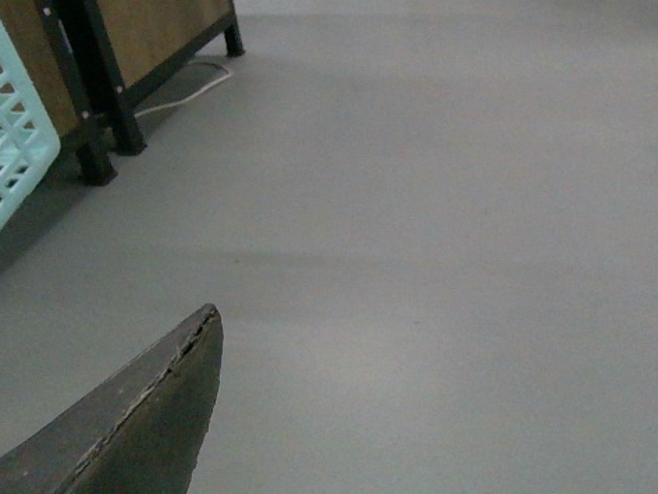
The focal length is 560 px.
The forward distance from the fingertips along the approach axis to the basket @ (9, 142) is 249 millimetres.
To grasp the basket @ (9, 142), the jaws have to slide left.
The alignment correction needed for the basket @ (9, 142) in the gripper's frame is 263 millimetres left and 73 millimetres down.
